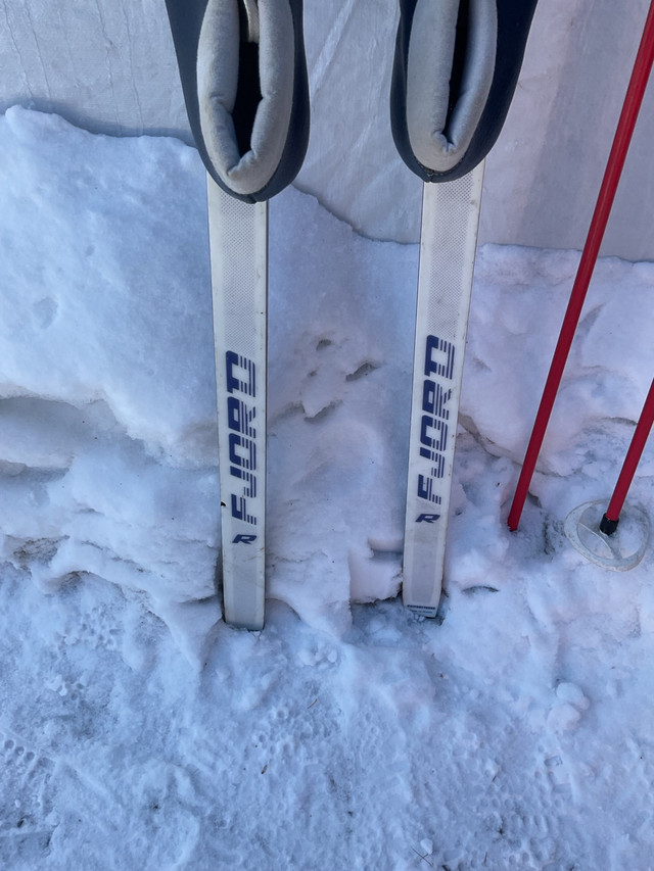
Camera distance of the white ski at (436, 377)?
117.7cm
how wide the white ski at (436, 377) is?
4.9cm
